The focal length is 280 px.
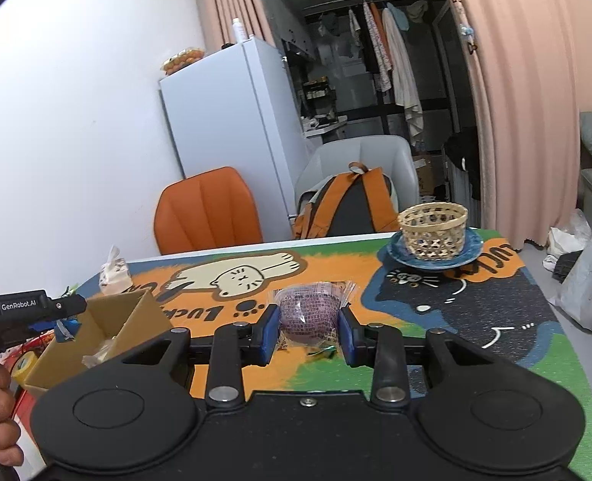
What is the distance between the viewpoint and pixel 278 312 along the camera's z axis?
12.2cm

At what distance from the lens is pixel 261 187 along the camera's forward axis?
1.24 meters

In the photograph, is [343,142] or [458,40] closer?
[343,142]

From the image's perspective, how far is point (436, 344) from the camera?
0.08 meters

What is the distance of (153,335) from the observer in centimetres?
32.9

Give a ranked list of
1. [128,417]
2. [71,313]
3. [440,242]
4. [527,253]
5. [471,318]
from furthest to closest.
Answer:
[527,253]
[440,242]
[471,318]
[71,313]
[128,417]

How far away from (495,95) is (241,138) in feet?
4.29

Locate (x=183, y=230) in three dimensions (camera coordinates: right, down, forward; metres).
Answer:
(-0.496, -0.043, 1.185)

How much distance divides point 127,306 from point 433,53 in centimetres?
339.9

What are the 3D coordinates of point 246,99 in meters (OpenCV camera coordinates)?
(-0.212, -0.591, 1.081)

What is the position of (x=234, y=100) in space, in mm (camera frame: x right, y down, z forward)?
(-267, -595, 1092)

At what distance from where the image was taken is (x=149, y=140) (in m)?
1.12

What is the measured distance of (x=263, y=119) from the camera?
3.632ft

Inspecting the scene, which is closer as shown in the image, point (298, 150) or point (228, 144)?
point (228, 144)

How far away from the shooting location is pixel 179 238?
1171 mm

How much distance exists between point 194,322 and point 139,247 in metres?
0.79

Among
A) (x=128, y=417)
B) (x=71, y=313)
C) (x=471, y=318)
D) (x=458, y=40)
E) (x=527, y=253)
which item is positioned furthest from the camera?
(x=458, y=40)

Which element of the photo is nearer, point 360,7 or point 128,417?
point 128,417

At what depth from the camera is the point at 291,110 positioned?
1.37 m

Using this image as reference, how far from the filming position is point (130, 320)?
29.8 centimetres

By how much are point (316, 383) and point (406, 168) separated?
711mm

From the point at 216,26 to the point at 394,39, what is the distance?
1.48m

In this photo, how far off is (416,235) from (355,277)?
12.0 cm
